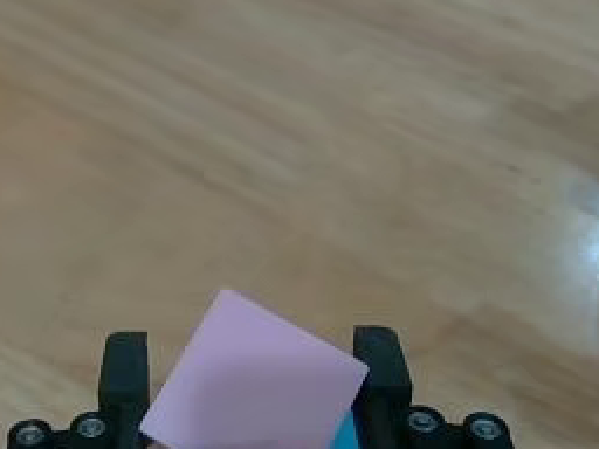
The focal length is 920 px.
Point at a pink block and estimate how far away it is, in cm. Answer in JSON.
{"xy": [253, 405], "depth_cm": 15.8}
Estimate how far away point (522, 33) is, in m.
0.332
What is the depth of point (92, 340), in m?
0.280
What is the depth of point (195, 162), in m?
0.310
